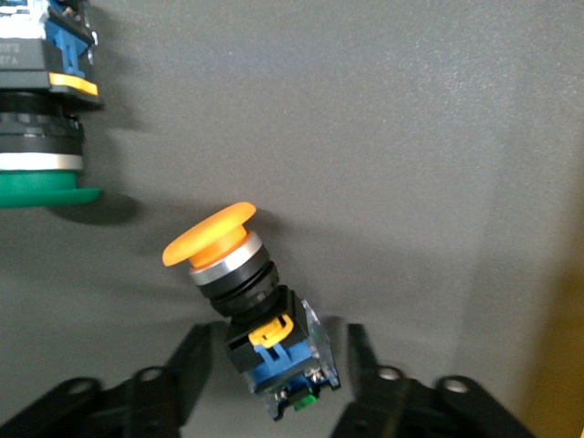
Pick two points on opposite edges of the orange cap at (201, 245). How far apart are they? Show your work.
Physical size ≈ 3.5 cm
Edges: (168, 266), (252, 216)
Apparent size = √((252 - 168)² + (266 - 216)²) = 98 px
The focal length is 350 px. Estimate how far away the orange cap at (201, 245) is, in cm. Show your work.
Distance = focal length · physical size / apparent size = 350 · 3.5 / 98 = 12.5 cm
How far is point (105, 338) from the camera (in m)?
0.161
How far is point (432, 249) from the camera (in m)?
0.158
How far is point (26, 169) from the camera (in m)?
0.113
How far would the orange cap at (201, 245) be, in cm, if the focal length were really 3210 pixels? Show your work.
Distance = focal length · physical size / apparent size = 3210 · 3.5 / 98 = 114.6 cm
